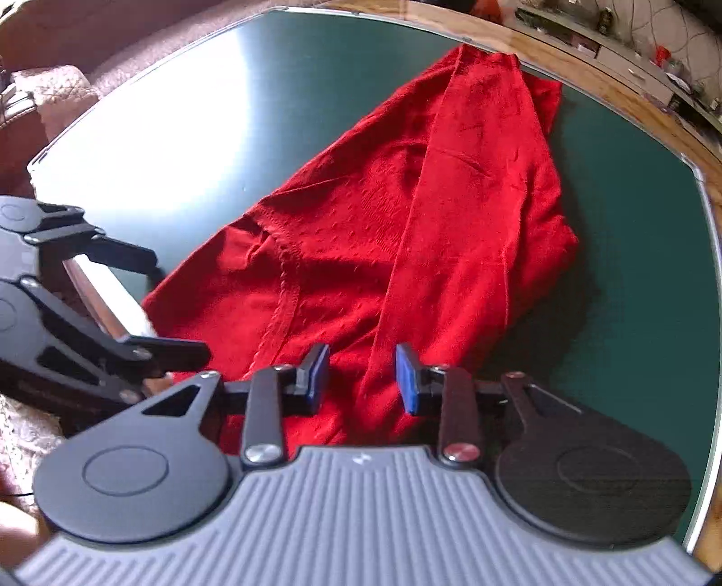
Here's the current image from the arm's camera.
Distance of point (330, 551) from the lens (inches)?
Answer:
approximately 1.4 in
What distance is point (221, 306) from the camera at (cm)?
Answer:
approximately 17.3 cm
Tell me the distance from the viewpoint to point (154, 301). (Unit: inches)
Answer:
approximately 7.2 in
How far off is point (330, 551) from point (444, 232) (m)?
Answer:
approximately 0.191 m
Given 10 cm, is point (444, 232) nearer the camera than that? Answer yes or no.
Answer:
no
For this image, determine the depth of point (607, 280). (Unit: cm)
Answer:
approximately 21.5 cm
